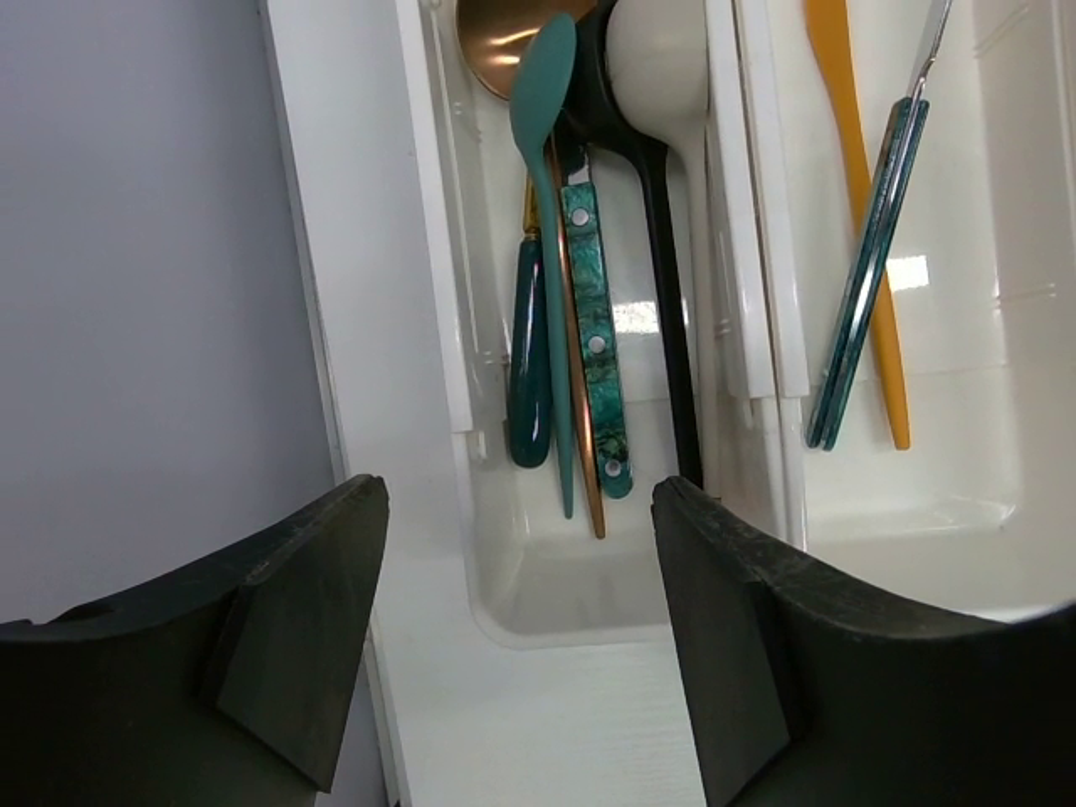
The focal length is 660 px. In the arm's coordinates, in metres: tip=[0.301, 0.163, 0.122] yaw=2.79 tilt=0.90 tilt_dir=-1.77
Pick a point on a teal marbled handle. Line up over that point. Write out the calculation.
Teal marbled handle: at (577, 197)
Where the gripper would land: (577, 454)
Gap right in the picture ≈ 0.002 m
Gap up in the picture ≈ 0.093 m
Picture right, in the arm's axes = (cos(yaw), sin(yaw)) = (cos(2.79), sin(2.79)) = (-0.939, 0.344)
Picture up, in the arm's axes = (-sin(yaw), cos(yaw)) = (-0.344, -0.939)
Move = gap right × picture right + gap up × picture up = 0.002 × (-0.939, 0.344) + 0.093 × (-0.344, -0.939) = (-0.034, -0.087) m
New position = tip + move = (0.301, 0.163) + (-0.034, -0.087) = (0.267, 0.076) m
Distance to move = √((-0.034)² + (-0.087)²) = 0.093 m
Lined up to begin with (within 0.02 m)? 0.093 ≥ 0.02, so no
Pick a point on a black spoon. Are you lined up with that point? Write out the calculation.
Black spoon: at (592, 113)
Where the gripper would land: (577, 454)
Gap right in the picture ≈ 0.010 m
Gap up in the picture ≈ 0.112 m
Picture right, in the arm's axes = (cos(yaw), sin(yaw)) = (cos(2.79), sin(2.79)) = (-0.939, 0.344)
Picture up, in the arm's axes = (-sin(yaw), cos(yaw)) = (-0.344, -0.939)
Move = gap right × picture right + gap up × picture up = 0.010 × (-0.939, 0.344) + 0.112 × (-0.344, -0.939) = (-0.048, -0.102) m
New position = tip + move = (0.301, 0.163) + (-0.048, -0.102) = (0.253, 0.061) m
Distance to move = √((-0.048)² + (-0.102)²) = 0.113 m
Lined up (within 0.02 m)? 0.113 ≥ 0.02, so no
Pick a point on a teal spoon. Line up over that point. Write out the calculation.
Teal spoon: at (540, 91)
Where the gripper would land: (577, 454)
Gap right in the picture ≈ -0.006 m
Gap up in the picture ≈ 0.119 m
Picture right, in the arm's axes = (cos(yaw), sin(yaw)) = (cos(2.79), sin(2.79)) = (-0.939, 0.344)
Picture up, in the arm's axes = (-sin(yaw), cos(yaw)) = (-0.344, -0.939)
Move = gap right × picture right + gap up × picture up = -0.006 × (-0.939, 0.344) + 0.119 × (-0.344, -0.939) = (-0.035, -0.114) m
New position = tip + move = (0.301, 0.163) + (-0.035, -0.114) = (0.266, 0.049) m
Distance to move = √((-0.035)² + (-0.114)²) = 0.119 m
Lined up to begin with (within 0.02 m)? 0.119 ≥ 0.02, so no
